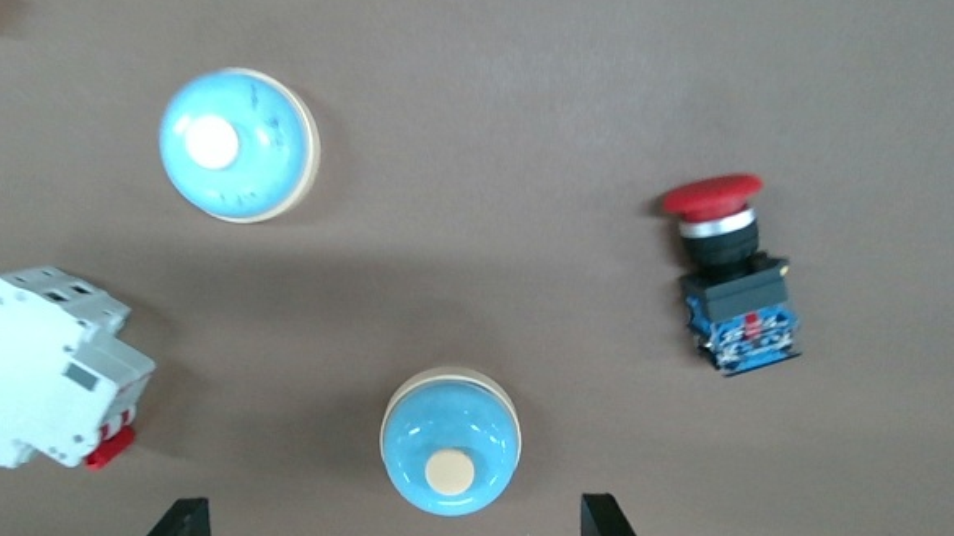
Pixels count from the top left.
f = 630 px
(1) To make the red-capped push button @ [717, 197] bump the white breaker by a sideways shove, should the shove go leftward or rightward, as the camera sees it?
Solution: Leftward
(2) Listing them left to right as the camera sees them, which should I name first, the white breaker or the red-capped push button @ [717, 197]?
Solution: The white breaker
